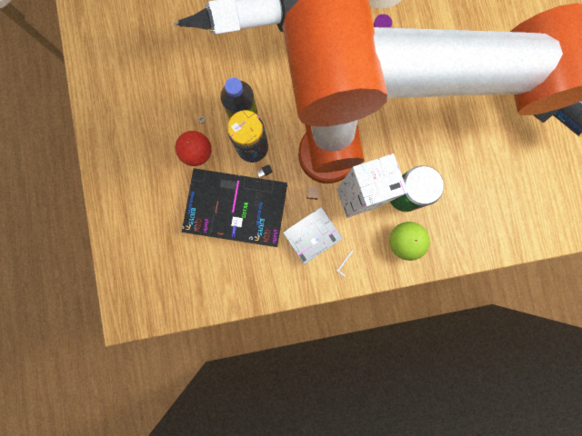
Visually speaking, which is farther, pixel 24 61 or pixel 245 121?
pixel 24 61

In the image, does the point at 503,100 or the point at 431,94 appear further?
the point at 503,100

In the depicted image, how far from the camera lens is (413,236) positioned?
0.668m

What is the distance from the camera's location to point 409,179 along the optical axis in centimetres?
63.8

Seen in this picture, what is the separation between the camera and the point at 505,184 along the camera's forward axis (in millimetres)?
748

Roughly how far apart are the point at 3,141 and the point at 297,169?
1.443 meters

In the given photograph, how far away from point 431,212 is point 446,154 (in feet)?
0.416

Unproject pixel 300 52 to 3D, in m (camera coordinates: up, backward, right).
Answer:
(0.161, -0.347, 0.009)

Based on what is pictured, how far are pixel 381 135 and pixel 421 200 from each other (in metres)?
0.194

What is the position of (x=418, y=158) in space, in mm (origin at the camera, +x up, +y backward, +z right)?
(126, -754, 270)

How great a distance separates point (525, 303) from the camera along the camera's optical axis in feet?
4.687

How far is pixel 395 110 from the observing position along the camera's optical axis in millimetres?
763

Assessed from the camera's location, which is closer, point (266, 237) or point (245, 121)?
point (245, 121)

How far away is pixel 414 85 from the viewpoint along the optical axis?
383 millimetres

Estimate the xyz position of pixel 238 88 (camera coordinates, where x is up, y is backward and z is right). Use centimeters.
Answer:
(22.7, -62.5, -9.2)

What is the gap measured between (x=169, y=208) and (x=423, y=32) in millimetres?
567

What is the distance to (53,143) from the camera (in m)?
1.492

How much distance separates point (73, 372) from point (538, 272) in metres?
1.899

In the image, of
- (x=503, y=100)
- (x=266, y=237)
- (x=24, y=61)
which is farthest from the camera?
(x=24, y=61)

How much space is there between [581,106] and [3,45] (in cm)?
204.0

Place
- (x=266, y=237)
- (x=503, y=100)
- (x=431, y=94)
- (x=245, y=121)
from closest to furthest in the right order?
(x=431, y=94) → (x=245, y=121) → (x=266, y=237) → (x=503, y=100)

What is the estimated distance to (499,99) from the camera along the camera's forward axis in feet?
2.511

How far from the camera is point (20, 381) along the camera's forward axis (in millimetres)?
1403
